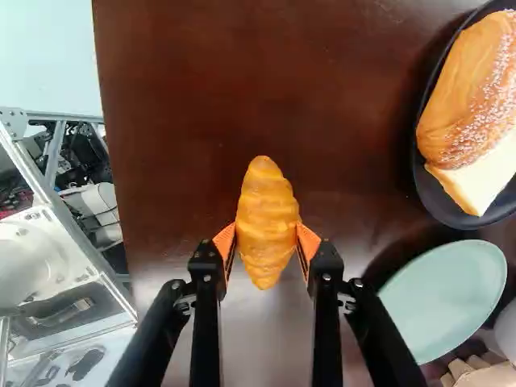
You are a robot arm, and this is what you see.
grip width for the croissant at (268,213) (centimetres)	6
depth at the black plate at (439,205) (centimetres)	24
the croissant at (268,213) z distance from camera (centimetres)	17
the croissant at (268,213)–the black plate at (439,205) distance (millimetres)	229
